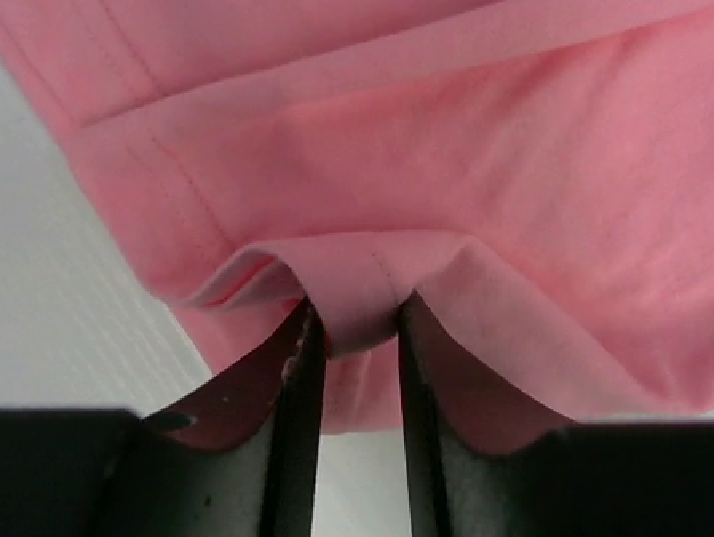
Roughly how much farther back than the spot at pixel x=607, y=536 is the spot at pixel x=160, y=358?
A. 0.329 m
B. 0.497 m
C. 0.144 m
D. 0.217 m
C
the depth at the spot at pixel x=396, y=360?
A. 0.167 m
B. 0.361 m
A
How far is the spot at pixel x=125, y=280 located from the spot at pixel x=42, y=330?
A. 0.014 m
B. 0.029 m
B
Which is at less depth: the spot at pixel x=465, y=438 or the spot at pixel x=42, y=330?
A. the spot at pixel x=465, y=438
B. the spot at pixel x=42, y=330
A
Distance from the spot at pixel x=465, y=438 to the spot at pixel x=631, y=363?
A. 0.121 m
B. 0.202 m
A
Depth of the spot at pixel x=631, y=363 from the viewer?
A. 0.377 m
B. 0.113 m
C. 0.252 m
D. 0.169 m
D
how far away is the spot at pixel x=125, y=280 from the camera in this shot
A. 0.168 m
B. 0.251 m
A
